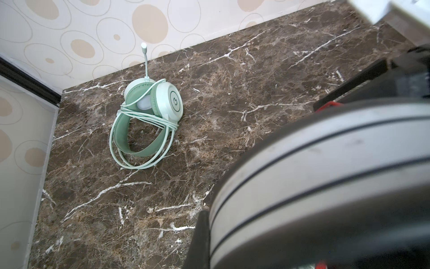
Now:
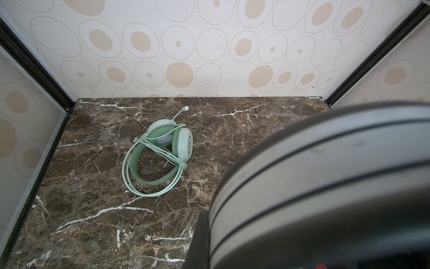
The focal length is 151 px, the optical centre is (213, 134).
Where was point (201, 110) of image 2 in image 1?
[188, 62]
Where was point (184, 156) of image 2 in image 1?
[169, 115]
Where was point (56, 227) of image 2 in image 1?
[64, 214]
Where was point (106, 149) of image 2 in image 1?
[96, 132]
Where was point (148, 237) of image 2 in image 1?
[150, 209]
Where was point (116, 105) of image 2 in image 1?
[98, 85]
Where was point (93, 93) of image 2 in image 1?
[73, 80]
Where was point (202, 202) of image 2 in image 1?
[204, 163]
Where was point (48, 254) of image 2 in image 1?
[61, 239]
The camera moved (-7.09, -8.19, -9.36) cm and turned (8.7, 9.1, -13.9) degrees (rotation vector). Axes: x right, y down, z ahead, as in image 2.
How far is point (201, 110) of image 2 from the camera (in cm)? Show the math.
Same point in image 1: (188, 62)
Lens distortion: small, but non-square pixels can throw off triangulation
Depth by eye ≈ 62.5 cm
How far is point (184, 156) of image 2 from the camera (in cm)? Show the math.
Same point in image 1: (169, 115)
Lens distortion: small
Corrected for the turn = (169, 115) rotated by (-8.7, -9.1, 13.9) degrees = (146, 124)
Shift in x = 146 - 184 = -38 px
Pixels from centre = 146 - 213 = -67 px
Depth = (focal length * move right - pixels from centre * move ahead) / shift = (151 * (-7.09) - (-67) * (-9.36)) / (-38) = (-1070.59 - 627.12) / (-38) = -1697.71 / (-38) = 44.7 cm
